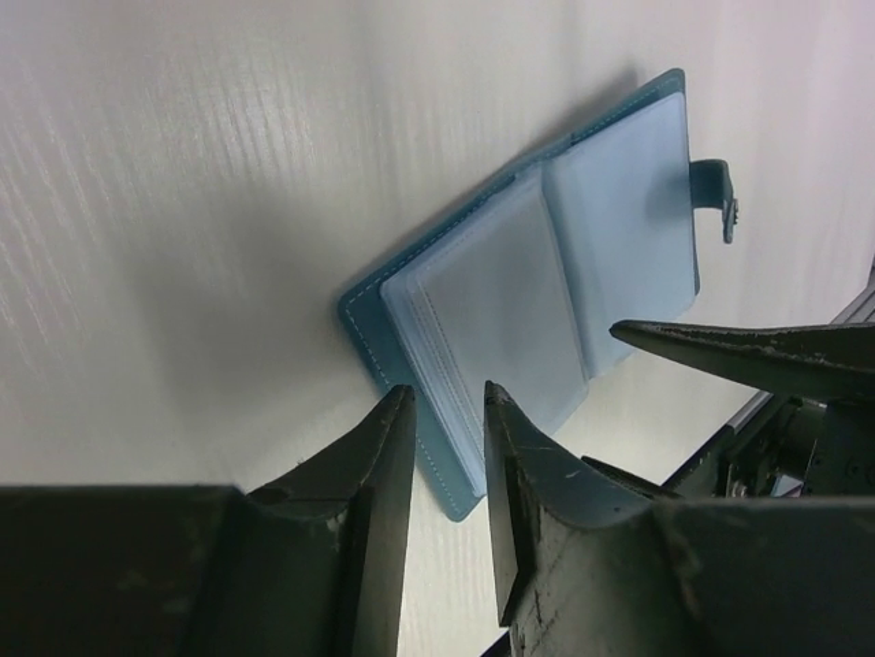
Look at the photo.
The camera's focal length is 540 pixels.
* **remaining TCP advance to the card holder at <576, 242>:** 6 cm
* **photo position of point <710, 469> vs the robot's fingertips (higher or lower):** lower
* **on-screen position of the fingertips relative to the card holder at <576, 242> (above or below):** below
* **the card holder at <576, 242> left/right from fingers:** right 4 cm
